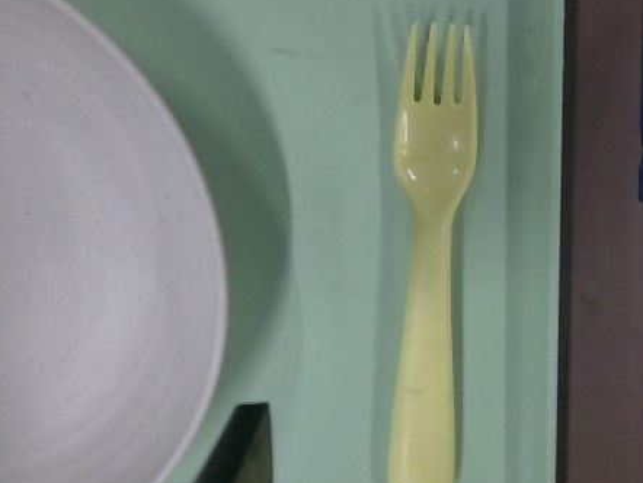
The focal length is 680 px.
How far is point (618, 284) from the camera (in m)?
0.22
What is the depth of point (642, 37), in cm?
20.6
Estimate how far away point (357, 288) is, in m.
0.22
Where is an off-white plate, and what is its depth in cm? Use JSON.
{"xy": [83, 269], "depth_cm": 21.1}
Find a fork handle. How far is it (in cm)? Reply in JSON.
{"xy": [421, 474], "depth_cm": 22.2}
